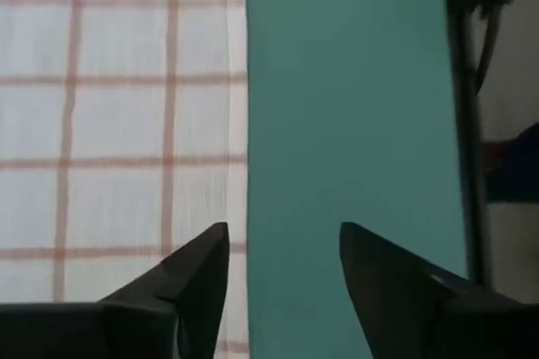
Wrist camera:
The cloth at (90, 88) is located eighteen centimetres from the end effector's fingertips.
